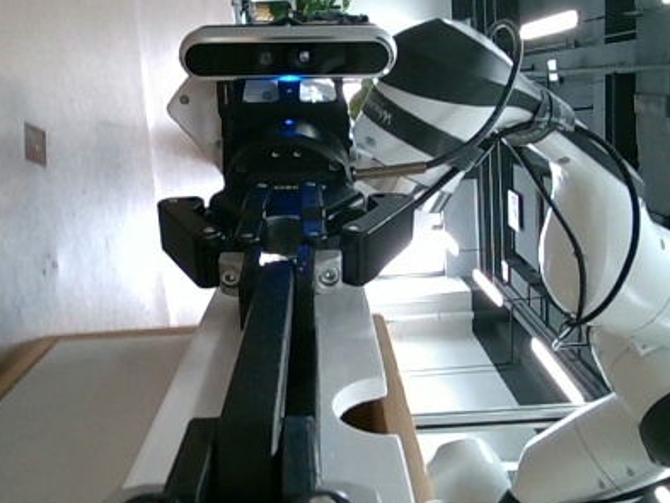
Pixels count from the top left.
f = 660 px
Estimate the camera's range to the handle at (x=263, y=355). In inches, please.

The camera sees the handle at (x=263, y=355) at a depth of 7.0 inches.

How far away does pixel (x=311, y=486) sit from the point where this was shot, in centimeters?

From where the picture was taken, pixel (x=311, y=486) is about 13.1 centimeters away.

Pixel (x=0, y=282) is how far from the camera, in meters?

The range from the camera to pixel (x=0, y=282) is 0.346 meters.

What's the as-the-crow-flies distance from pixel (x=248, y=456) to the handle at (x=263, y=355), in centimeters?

The segment joining pixel (x=248, y=456) and the handle at (x=263, y=355) has a length of 3.8 centimeters.

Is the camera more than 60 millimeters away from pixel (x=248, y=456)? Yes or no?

yes

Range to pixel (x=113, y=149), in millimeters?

The camera sees pixel (x=113, y=149) at a depth of 553 millimeters.

